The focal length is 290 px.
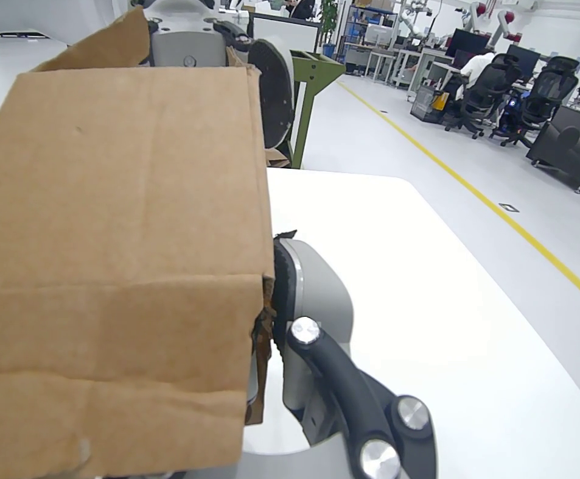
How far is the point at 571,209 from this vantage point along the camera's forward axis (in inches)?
101.11

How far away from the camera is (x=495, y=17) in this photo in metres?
5.241

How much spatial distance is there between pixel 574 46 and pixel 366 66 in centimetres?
352.8

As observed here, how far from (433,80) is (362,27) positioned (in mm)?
2320

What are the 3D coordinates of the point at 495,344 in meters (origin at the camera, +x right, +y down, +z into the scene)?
(0.230, 0.118, 0.322)

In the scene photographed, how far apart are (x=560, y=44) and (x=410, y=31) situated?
2.537 meters

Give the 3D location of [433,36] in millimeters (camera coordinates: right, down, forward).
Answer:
(2486, -3556, 5275)

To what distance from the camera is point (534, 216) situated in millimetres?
2320

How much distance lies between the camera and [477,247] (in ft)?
5.876

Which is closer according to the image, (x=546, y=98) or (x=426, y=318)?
(x=426, y=318)

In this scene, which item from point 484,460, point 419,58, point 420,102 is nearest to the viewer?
point 484,460

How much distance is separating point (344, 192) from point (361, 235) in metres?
0.138

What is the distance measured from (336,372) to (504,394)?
1.009 ft

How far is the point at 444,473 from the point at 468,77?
14.628 ft

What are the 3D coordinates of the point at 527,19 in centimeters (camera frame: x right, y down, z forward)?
(438.3, -405.9, 536.6)

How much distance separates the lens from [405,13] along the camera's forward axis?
562.9 cm

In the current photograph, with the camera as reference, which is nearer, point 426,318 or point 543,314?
point 426,318

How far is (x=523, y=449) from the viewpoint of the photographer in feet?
0.761

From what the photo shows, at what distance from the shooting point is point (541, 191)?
2.803 meters

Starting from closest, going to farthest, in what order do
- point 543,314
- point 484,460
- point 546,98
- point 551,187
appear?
point 484,460 → point 543,314 → point 551,187 → point 546,98

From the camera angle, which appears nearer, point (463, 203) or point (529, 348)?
point (529, 348)

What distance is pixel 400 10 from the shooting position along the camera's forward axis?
557.0 centimetres

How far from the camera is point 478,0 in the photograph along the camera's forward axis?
5.534 m
